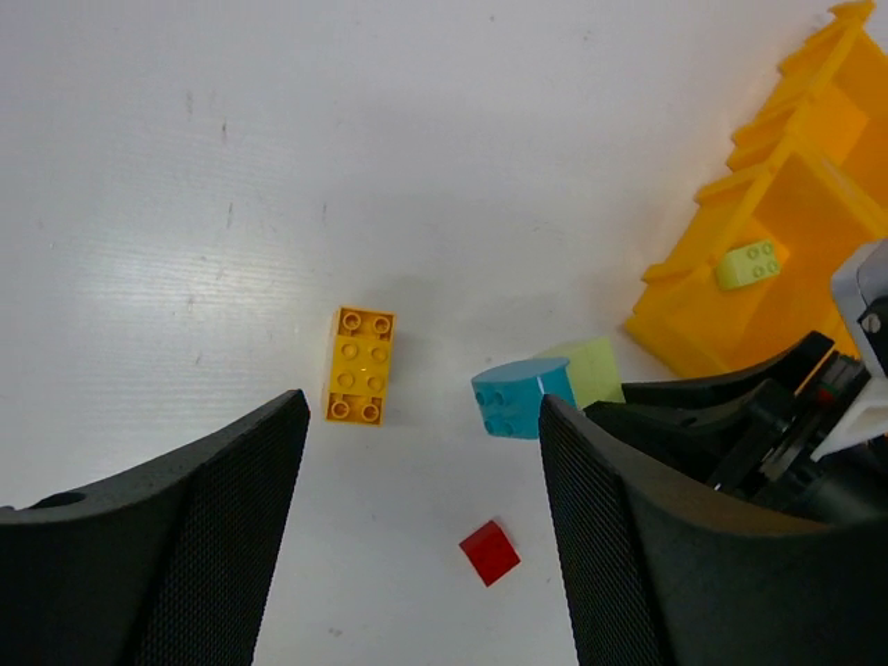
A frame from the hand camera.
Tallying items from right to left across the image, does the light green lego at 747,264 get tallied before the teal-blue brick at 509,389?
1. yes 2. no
1. yes
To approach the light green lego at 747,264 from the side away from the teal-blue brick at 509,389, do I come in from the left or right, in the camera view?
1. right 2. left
1. right
